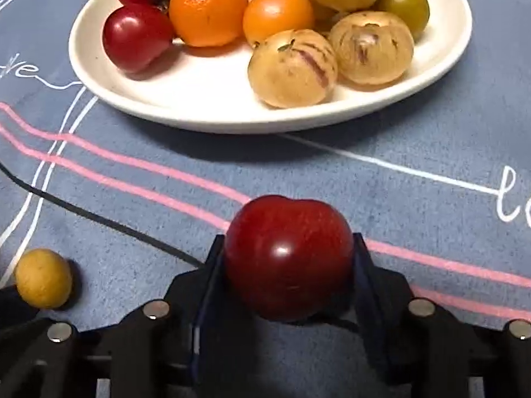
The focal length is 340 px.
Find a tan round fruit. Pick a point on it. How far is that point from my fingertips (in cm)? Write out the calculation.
Where the fingertips would meet: at (293, 252), depth: about 12.9 cm
Tan round fruit: at (293, 70), depth: about 13.5 cm
Forward = object depth - fingertip depth = 13.5 - 12.9 = 0.6 cm
Right of the fingertips: about 0.0 cm
Down from the fingertips: about -7.1 cm
Straight-line distance = sqrt(forward^2 + right^2 + down^2) = sqrt(0.6^2 + 0.0^2 + (-7.1)^2) = 7.1 cm
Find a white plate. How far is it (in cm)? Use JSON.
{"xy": [188, 90], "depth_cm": 17.3}
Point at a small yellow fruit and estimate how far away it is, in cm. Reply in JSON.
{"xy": [42, 272], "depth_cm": 10.1}
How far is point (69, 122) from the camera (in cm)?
16.5
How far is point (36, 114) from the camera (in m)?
0.178
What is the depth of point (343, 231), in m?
0.102
